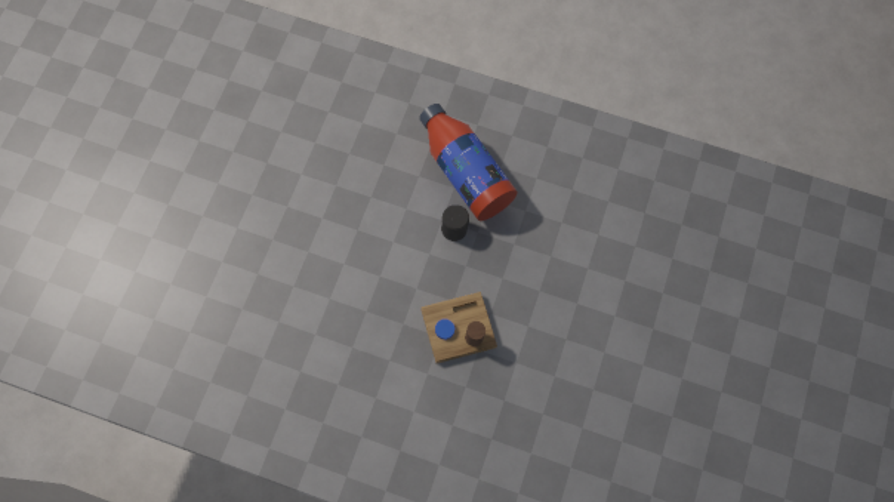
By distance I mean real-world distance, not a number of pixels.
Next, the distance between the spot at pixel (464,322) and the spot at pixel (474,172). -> 0.17 metres
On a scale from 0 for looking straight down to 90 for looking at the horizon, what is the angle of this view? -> 20°
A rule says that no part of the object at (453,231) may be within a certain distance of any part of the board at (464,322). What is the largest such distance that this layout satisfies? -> 0.07 metres
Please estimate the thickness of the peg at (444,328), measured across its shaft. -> 0.02 metres
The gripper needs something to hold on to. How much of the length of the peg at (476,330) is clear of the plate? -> 0.03 metres
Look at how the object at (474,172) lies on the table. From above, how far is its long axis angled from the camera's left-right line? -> 57°
